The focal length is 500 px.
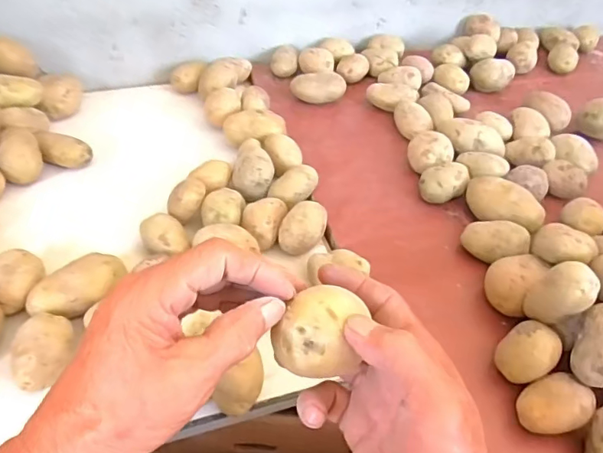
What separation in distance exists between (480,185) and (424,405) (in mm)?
434

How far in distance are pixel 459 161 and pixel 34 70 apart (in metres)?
0.61

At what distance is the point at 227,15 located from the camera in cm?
79.0

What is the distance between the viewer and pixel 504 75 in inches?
32.86

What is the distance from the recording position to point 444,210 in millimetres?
649

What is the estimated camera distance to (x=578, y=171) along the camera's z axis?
2.130 feet

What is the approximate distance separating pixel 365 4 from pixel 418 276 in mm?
516

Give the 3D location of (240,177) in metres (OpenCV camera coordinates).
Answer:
(-0.075, -0.060, 0.623)

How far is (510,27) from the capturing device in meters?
0.98

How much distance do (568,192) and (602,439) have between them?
0.34m

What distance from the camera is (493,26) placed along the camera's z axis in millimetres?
902

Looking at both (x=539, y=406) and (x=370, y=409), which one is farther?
(x=539, y=406)

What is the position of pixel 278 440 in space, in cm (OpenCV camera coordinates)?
(-3.0, 28.5, 67.2)

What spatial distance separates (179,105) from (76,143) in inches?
6.83

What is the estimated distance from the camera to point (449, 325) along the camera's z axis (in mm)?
529

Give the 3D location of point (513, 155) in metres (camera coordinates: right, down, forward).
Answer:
(0.296, -0.099, 0.706)

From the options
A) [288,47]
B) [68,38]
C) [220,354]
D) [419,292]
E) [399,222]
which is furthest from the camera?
[288,47]

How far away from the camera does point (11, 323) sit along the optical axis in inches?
19.67

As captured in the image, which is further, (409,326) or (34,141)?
(34,141)

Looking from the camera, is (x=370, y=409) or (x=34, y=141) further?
(x=34, y=141)

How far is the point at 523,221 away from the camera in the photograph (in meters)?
0.59

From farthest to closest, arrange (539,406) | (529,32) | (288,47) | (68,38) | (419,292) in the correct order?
(529,32)
(288,47)
(68,38)
(419,292)
(539,406)

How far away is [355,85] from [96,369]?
2.297 feet
